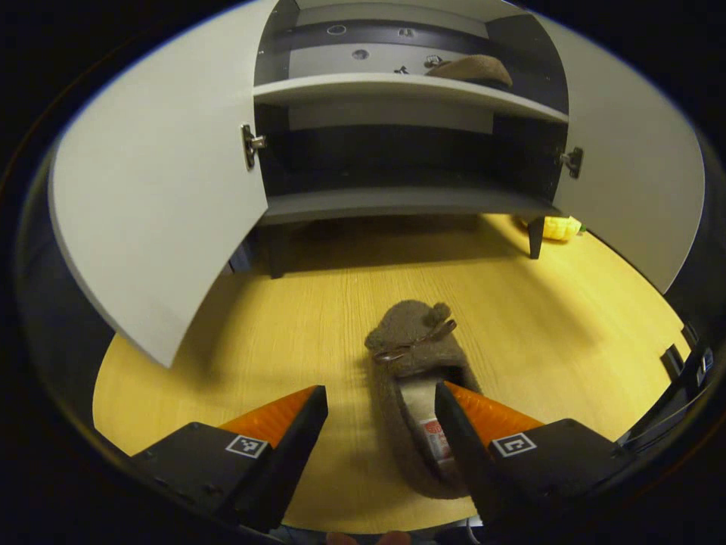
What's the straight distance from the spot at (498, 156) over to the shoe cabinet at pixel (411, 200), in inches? 13.2 inches.
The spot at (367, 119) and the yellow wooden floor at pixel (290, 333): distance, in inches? 20.0 inches.
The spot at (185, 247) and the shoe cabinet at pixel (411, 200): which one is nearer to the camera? The spot at (185, 247).
